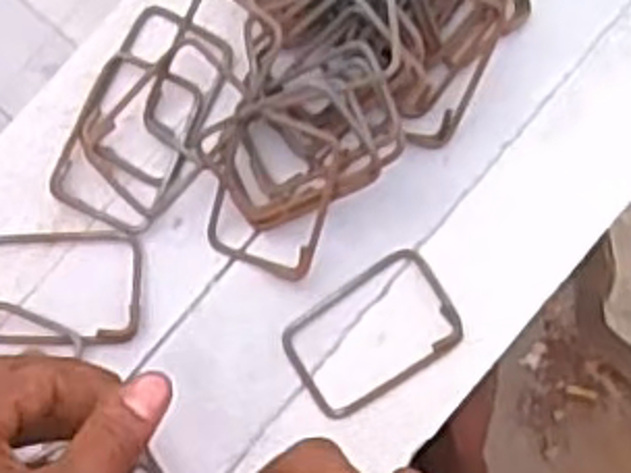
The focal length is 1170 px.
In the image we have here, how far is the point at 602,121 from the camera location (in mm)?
682

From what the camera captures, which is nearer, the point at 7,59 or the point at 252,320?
the point at 252,320

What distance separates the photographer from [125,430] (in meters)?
0.409

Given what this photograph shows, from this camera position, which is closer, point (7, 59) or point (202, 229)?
point (202, 229)

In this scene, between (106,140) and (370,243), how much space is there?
160 mm

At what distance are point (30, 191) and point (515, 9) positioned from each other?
29.5cm

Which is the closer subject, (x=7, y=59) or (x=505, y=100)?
(x=505, y=100)

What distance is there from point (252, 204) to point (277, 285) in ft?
0.156

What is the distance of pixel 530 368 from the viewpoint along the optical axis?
1317 mm

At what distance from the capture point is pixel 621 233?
48.95 inches

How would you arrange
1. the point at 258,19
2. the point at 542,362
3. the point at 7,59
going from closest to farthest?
the point at 258,19
the point at 7,59
the point at 542,362

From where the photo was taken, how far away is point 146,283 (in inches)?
25.84

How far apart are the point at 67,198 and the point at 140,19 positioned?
111 millimetres

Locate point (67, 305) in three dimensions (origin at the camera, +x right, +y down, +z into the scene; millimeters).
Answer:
(-139, 39, 651)

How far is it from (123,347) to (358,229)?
0.484 feet

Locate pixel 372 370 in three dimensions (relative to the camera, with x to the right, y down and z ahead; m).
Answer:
(0.032, 0.075, 0.661)

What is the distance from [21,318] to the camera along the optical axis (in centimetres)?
65.0

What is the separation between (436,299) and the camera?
26.18 inches

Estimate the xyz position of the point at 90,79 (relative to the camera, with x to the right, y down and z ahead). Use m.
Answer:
(-0.128, -0.089, 0.661)

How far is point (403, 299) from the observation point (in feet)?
2.184

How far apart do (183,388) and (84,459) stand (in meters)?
0.260

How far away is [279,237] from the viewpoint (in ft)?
2.165

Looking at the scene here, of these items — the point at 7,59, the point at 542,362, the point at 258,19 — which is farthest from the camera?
the point at 542,362
